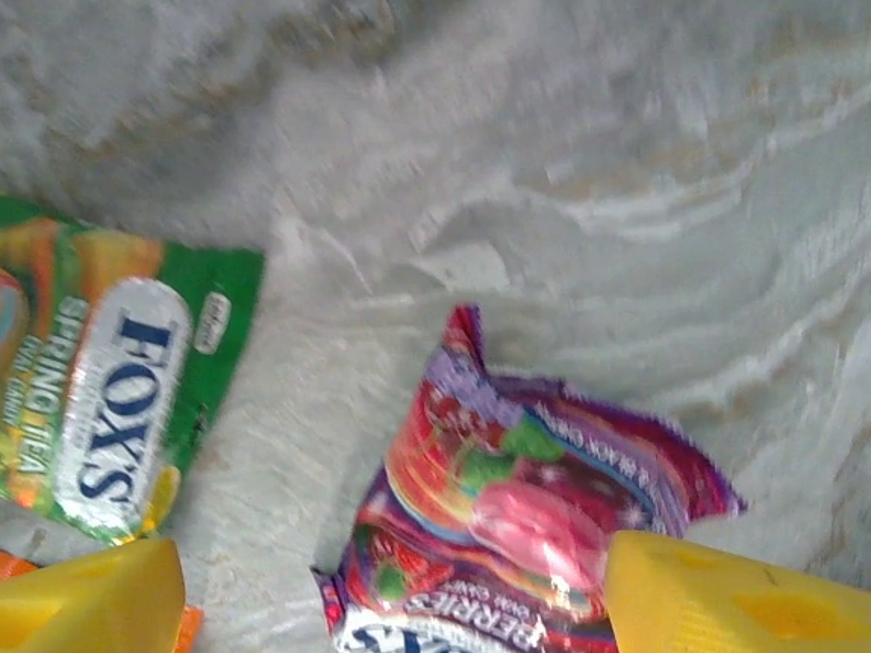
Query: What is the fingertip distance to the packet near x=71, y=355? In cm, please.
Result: 16.9 centimeters
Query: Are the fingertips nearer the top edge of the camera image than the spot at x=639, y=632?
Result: yes
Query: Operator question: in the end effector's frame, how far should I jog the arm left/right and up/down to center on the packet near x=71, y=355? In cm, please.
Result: left: 11.5 centimeters; down: 2.4 centimeters
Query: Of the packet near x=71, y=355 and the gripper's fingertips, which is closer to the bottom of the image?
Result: the gripper's fingertips
